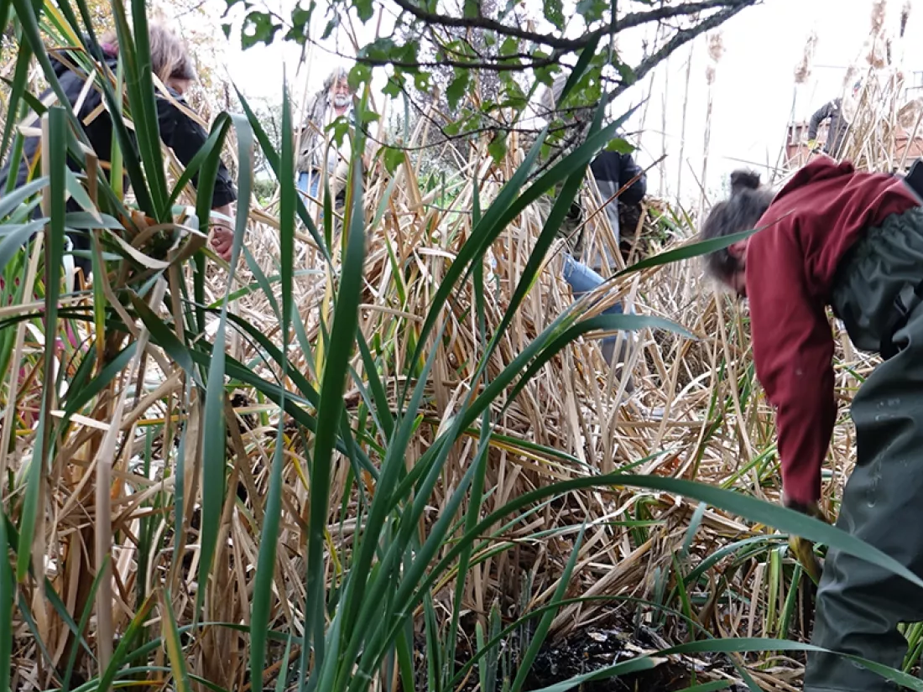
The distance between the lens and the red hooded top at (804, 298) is 2.789 metres.
